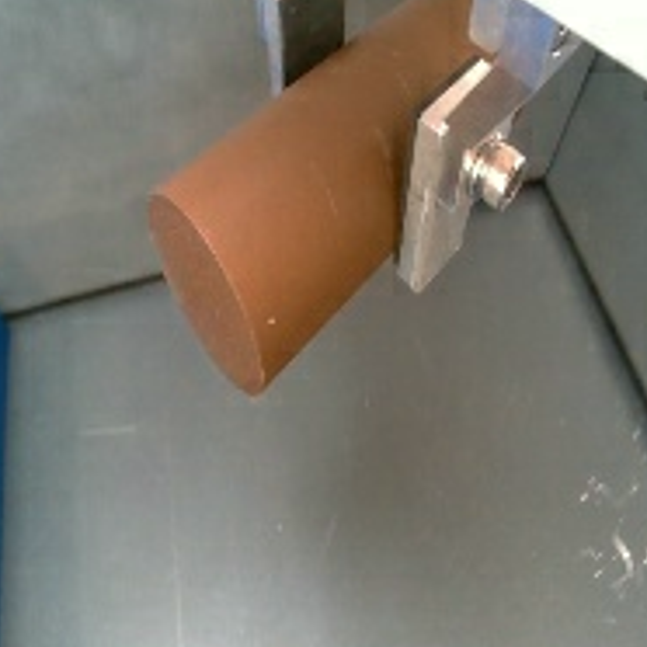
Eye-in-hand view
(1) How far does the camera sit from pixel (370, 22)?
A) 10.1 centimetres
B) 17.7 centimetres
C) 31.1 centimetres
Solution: C) 31.1 centimetres
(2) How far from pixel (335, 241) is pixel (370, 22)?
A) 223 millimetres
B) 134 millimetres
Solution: A) 223 millimetres
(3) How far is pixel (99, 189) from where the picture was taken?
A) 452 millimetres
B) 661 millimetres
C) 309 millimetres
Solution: C) 309 millimetres
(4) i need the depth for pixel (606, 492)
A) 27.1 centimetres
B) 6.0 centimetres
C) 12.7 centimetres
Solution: A) 27.1 centimetres
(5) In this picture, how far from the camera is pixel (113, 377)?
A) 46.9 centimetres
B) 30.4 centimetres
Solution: B) 30.4 centimetres
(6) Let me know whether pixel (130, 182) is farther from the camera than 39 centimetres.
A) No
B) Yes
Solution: A) No
